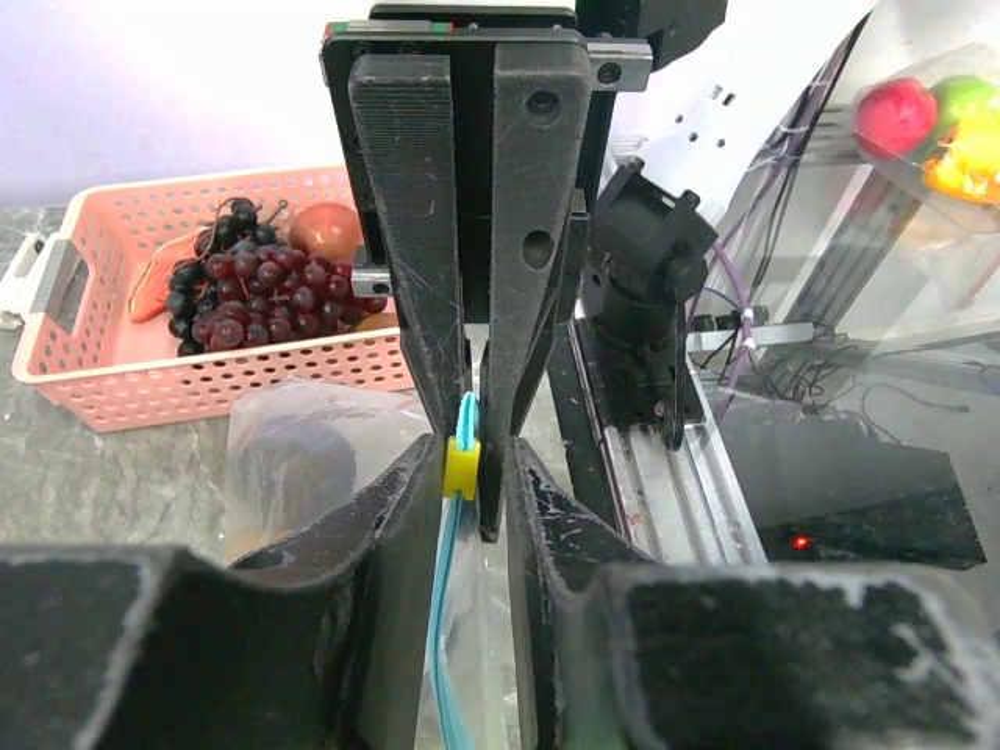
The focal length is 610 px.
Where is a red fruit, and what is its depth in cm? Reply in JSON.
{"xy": [897, 113], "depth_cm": 64.3}
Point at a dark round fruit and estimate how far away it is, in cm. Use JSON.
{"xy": [266, 235], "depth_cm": 47.1}
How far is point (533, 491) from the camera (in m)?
0.11
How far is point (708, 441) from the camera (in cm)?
47.0
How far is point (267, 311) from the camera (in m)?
0.44
